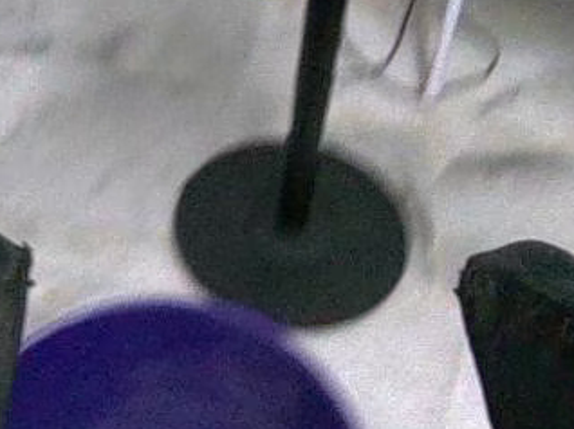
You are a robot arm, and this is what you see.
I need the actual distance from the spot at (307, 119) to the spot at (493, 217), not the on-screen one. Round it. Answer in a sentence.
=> The distance separating the spot at (307, 119) and the spot at (493, 217) is roughly 32 centimeters.
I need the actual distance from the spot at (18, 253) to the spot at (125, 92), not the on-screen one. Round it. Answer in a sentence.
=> The distance separating the spot at (18, 253) and the spot at (125, 92) is roughly 98 centimeters.
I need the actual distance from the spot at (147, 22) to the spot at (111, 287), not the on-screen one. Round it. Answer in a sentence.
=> The distance separating the spot at (147, 22) and the spot at (111, 287) is roughly 48 centimeters.
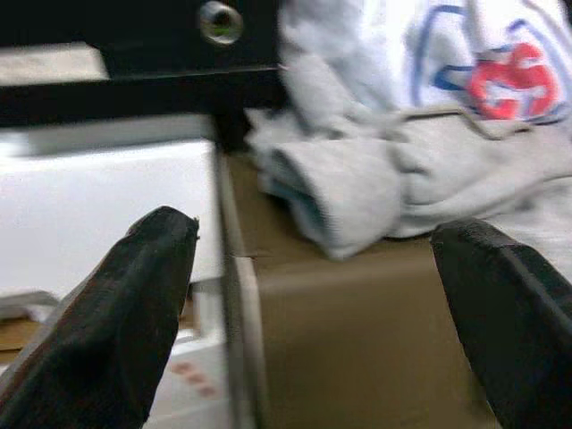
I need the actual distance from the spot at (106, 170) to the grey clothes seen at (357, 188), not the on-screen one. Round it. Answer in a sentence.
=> The distance separating the spot at (106, 170) and the grey clothes seen at (357, 188) is roughly 20 centimeters.
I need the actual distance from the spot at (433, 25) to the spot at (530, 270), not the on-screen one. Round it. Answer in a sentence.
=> The distance separating the spot at (433, 25) and the spot at (530, 270) is roughly 28 centimeters.
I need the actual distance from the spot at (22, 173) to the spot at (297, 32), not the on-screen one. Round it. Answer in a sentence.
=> The distance separating the spot at (22, 173) and the spot at (297, 32) is roughly 23 centimeters.
